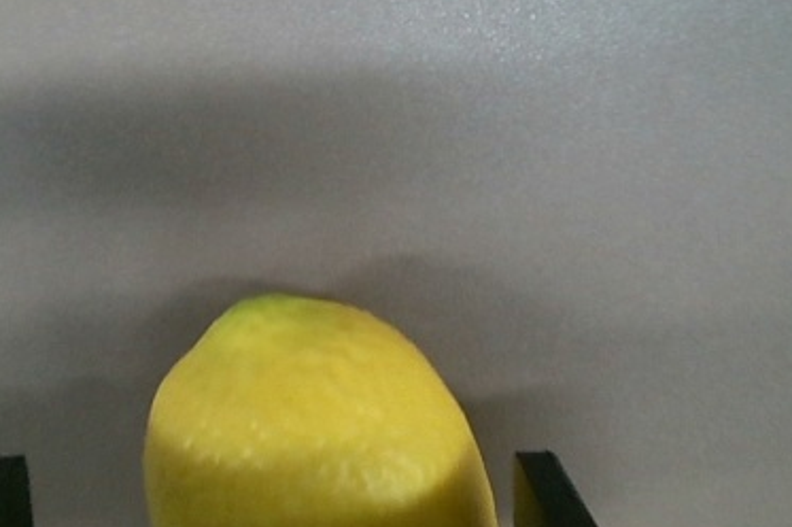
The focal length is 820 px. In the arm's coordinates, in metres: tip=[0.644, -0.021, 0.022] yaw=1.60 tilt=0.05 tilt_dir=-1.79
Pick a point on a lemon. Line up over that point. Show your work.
Lemon: pixel (325, 494)
Where the gripper would land: (274, 466)
Offset right in the image ≈ 0.012 m
Offset up in the image ≈ 0.007 m, ignoring height (the point only appears below the landing spot because of the viewpoint)
Image right, in the arm's axes = (cos(yaw), sin(yaw)) = (cos(1.60), sin(1.60)) = (-0.029, 1.000)
Image up, in the arm's axes = (-sin(yaw), cos(yaw)) = (-1.000, -0.029)
Move = offset right · image right + offset up · image up = 0.012 · (-0.029, 1.000) + 0.007 · (-1.000, -0.029) = (-0.007, 0.012) m
New position = tip + move = (0.644, -0.021) + (-0.007, 0.012) = (0.637, -0.009) m
Distance to move = √((-0.007)² + 0.012²) = 0.014 m
Lined up to begin with (within 0.02 m)? 0.014 < 0.02, so yes
